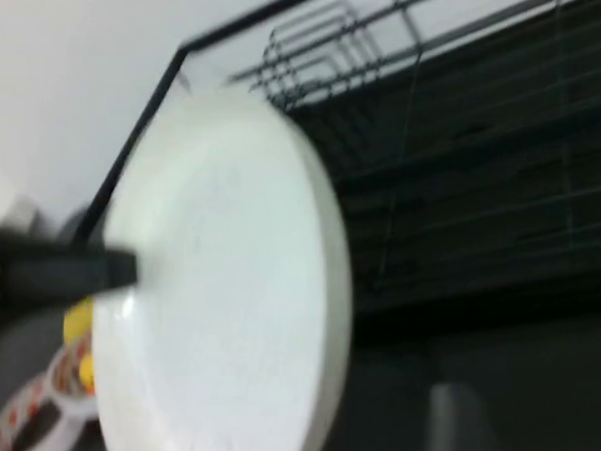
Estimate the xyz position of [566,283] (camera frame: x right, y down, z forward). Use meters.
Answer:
(0.151, 0.033, 0.437)

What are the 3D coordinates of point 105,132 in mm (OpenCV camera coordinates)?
(-221, -106, 850)

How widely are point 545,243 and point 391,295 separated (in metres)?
0.099

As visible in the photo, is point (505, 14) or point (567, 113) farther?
point (505, 14)

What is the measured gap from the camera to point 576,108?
36.0cm

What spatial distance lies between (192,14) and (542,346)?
461 mm

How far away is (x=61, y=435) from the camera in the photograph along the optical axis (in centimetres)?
54.3

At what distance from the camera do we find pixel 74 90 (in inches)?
32.05

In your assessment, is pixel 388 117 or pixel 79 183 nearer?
pixel 388 117

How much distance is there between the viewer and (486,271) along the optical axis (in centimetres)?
46.9

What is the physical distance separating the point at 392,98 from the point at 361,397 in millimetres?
292

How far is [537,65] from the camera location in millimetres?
582

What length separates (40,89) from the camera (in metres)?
0.824

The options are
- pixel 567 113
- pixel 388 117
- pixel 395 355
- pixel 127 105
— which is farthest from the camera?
pixel 127 105

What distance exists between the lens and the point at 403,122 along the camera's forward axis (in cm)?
61.5

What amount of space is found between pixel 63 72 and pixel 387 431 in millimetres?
555

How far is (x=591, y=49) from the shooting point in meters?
0.562
